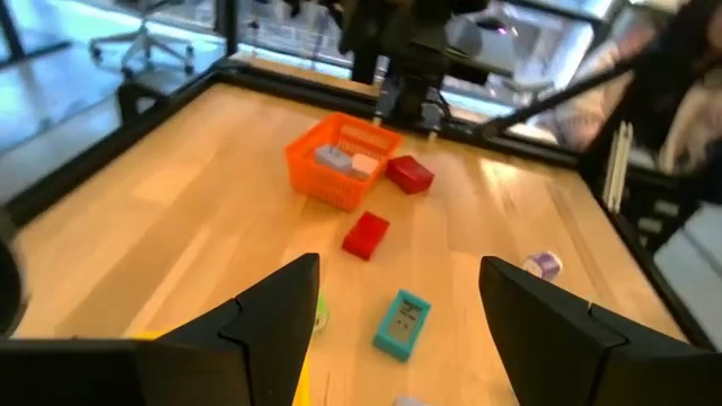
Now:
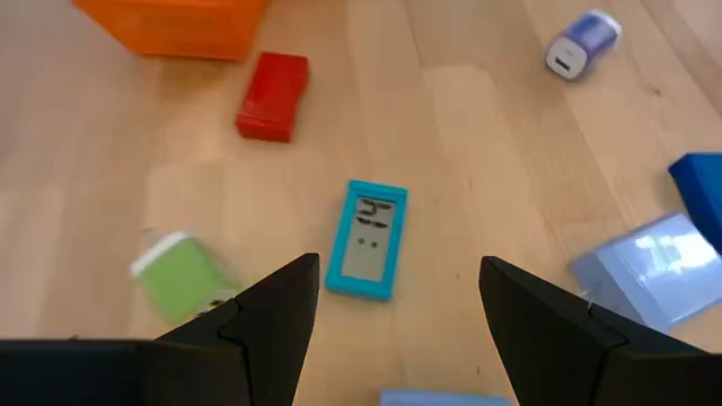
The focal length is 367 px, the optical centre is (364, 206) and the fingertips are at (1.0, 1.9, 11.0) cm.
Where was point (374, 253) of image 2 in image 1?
[405, 330]
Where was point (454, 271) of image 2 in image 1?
[446, 359]
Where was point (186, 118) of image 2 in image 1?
[313, 230]
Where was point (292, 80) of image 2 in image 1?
[379, 230]
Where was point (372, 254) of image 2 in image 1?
[404, 330]
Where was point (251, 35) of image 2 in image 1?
[359, 201]
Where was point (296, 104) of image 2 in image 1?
[377, 243]
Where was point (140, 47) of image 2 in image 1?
[298, 185]
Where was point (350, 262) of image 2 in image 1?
[391, 330]
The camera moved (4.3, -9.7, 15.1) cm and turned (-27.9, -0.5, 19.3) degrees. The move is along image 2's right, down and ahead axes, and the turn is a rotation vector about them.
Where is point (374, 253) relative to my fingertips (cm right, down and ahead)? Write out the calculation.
Match in image 1: (405, 330)
Lens distortion: small
Without the rotation = (405, 330) rotated by (27.9, 0.5, -19.3) degrees = (415, 129)
Parallax in y = 129 - 253 = -124 px
Pixels from centre = 129 - 206 = -77 px
Depth = (focal length * move down - pixels from centre * move ahead) / parallax = (367 * (-9.7) - (-77) * 15.1) / (-124) = (-3559.9 - (-1162.7)) / (-124) = -2397.2 / (-124) = 19.3 cm
Right of the camera = (x - centre x) * depth / focal length = (374 - 364) * 19.3 / 367 = 0.5 cm
Down from the camera = (y - centre y) * depth / focal length = (253 - 206) * 19.3 / 367 = 2.5 cm
From the fingertips = (right, down, depth) - fingertips = (0.5, 2.5, 19.3) - (1.0, 1.9, 11.0) = (-0.5, 0.6, 8.3) cm
Would closing now pinch that exact spot? no
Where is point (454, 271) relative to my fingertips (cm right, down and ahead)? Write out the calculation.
Match in image 1: (446, 359)
Lens distortion: small
Without the rotation = (446, 359) rotated by (27.9, 0.5, -19.3) degrees = (459, 142)
Parallax in y = 142 - 271 = -129 px
Pixels from centre = 142 - 206 = -64 px
Depth = (focal length * move down - pixels from centre * move ahead) / parallax = (367 * (-9.7) - (-64) * 15.1) / (-129) = (-3559.9 - (-966.4)) / (-129) = -2593.5 / (-129) = 20.1 cm
Right of the camera = (x - centre x) * depth / focal length = (454 - 364) * 20.1 / 367 = 4.9 cm
Down from the camera = (y - centre y) * depth / focal length = (271 - 206) * 20.1 / 367 = 3.6 cm
From the fingertips = (right, down, depth) - fingertips = (4.9, 3.6, 20.1) - (1.0, 1.9, 11.0) = (3.9, 1.7, 9.1) cm
Would closing now pinch that exact spot? no
